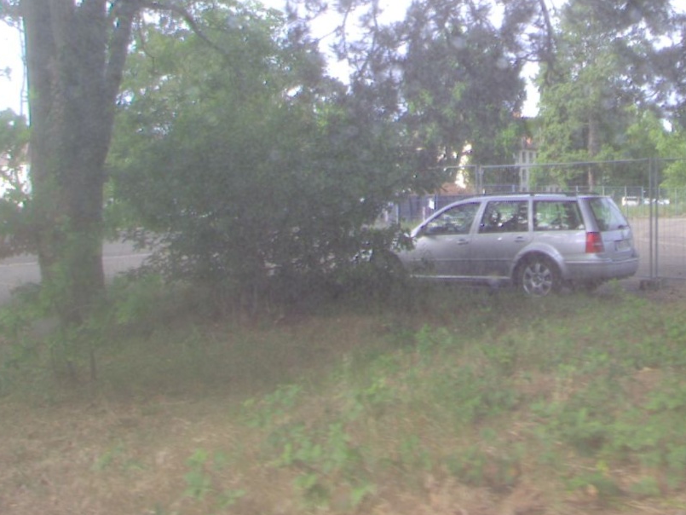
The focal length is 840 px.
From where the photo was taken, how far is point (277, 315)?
931cm

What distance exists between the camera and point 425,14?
8.18 metres

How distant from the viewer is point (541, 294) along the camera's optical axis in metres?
10.6

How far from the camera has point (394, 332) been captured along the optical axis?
26.7 ft

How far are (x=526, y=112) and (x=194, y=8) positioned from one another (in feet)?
14.5

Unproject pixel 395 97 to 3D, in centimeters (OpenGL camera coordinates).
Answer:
(56, 160, -867)

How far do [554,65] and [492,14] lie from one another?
61.0 inches

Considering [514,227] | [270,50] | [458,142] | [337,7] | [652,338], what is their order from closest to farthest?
[652,338]
[337,7]
[458,142]
[270,50]
[514,227]

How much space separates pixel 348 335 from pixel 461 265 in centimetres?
387

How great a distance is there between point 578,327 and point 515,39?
10.2 feet

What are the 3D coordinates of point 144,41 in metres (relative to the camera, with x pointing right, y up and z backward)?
(-2.54, 2.72, -11.24)

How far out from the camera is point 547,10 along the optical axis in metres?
8.86

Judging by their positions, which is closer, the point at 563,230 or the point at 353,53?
the point at 353,53

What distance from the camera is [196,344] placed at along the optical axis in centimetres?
811

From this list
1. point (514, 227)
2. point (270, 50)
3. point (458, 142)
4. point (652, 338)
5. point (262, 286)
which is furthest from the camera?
point (514, 227)

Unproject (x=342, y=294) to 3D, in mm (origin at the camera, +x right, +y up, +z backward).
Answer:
(20, -396, -9687)

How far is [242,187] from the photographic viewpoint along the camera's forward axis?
853 cm

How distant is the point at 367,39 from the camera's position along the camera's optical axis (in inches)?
317

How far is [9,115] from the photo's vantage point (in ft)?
18.9

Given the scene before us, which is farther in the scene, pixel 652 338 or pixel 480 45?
pixel 480 45

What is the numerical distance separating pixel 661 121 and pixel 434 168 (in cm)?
467

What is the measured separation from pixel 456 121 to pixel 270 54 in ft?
8.52

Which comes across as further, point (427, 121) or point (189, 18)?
point (189, 18)
